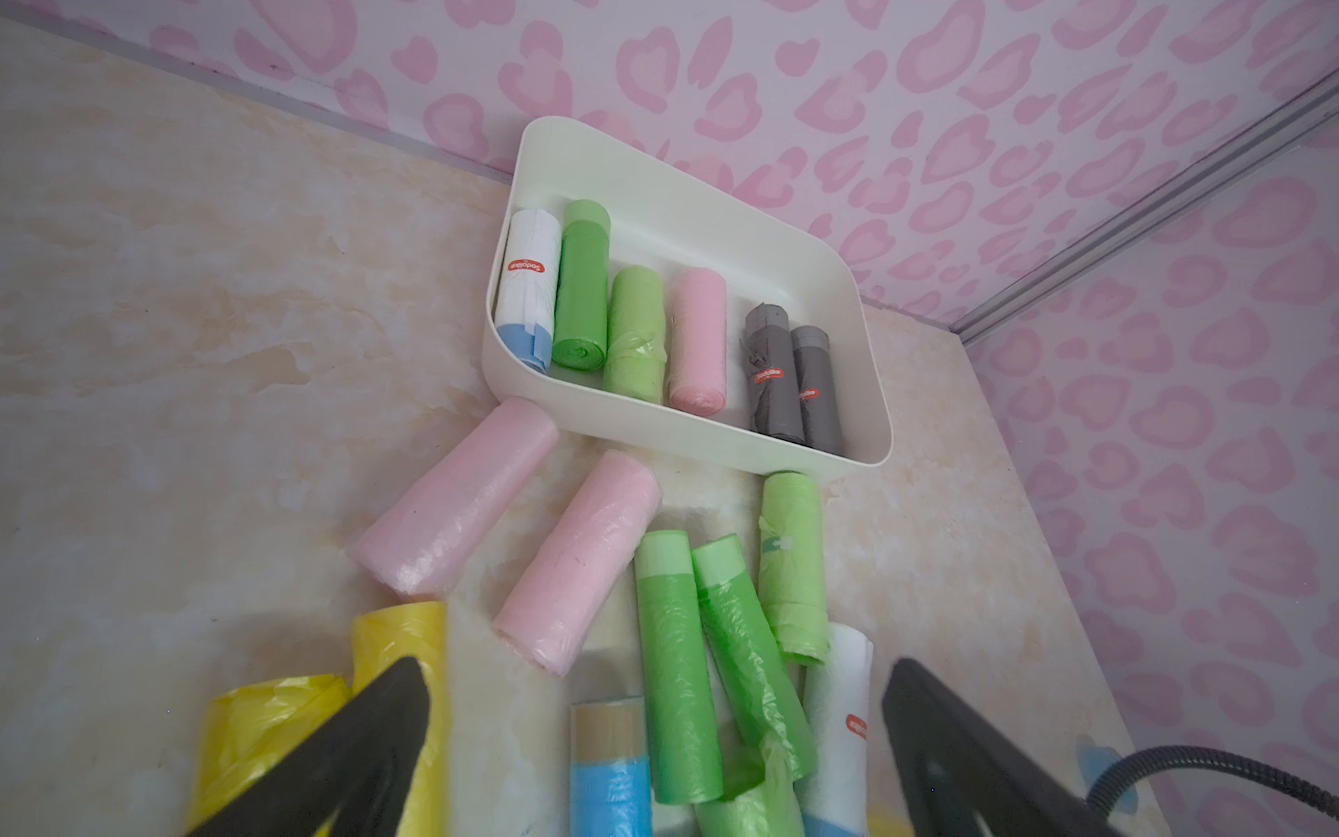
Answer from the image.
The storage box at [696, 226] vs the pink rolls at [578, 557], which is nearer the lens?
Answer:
Should be the pink rolls.
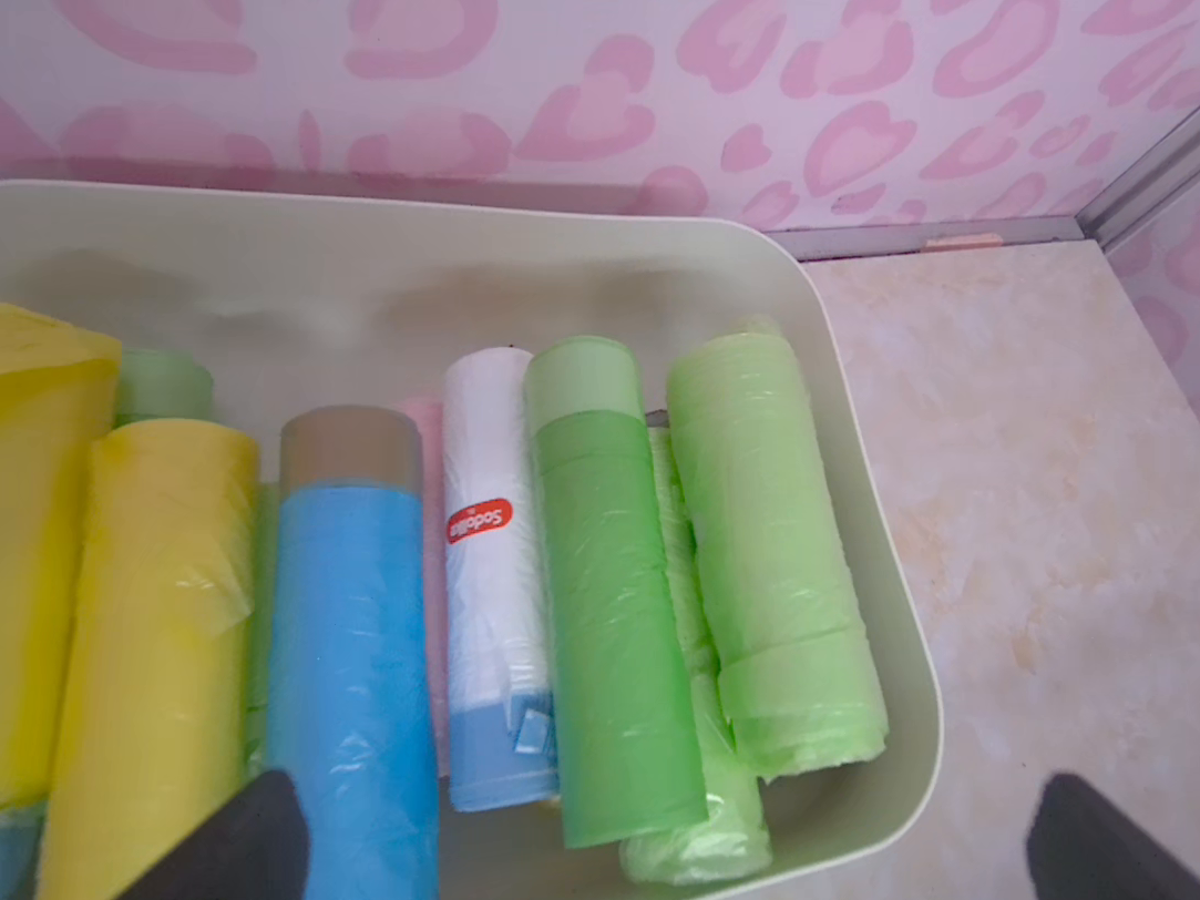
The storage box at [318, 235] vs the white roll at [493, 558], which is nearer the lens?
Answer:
Should be the white roll.
